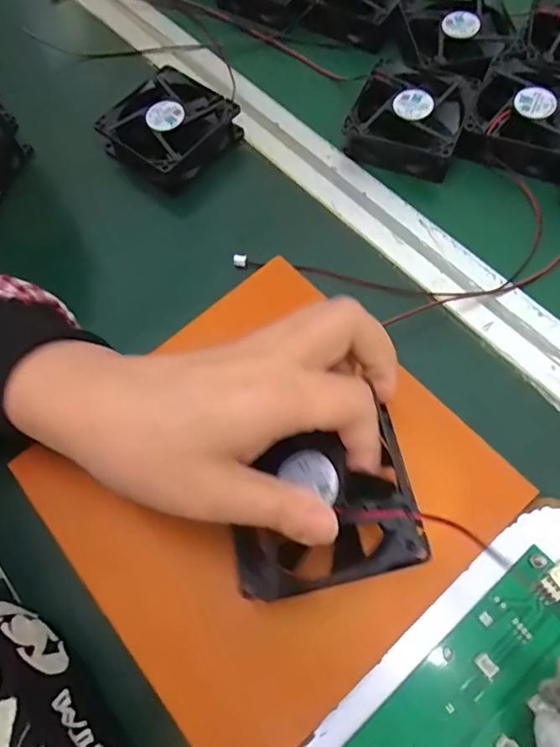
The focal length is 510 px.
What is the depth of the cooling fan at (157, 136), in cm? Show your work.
Edges: (124, 165), (215, 92)
Real span ~ 8.7 cm
Span in pixels = sqrt((215 - 124)**2 + (165 - 92)**2) = 117 px
Depth = focal length * real span / span in pixels = 510 * 8.7 / 117 = 37.9 cm
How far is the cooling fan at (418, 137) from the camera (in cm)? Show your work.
Edges: (353, 105), (461, 133)
Real span ~ 8.2 cm
Span in pixels = sqrt((461 - 353)**2 + (133 - 105)**2) = 112 px
Depth = focal length * real span / span in pixels = 510 * 8.2 / 112 = 37.3 cm
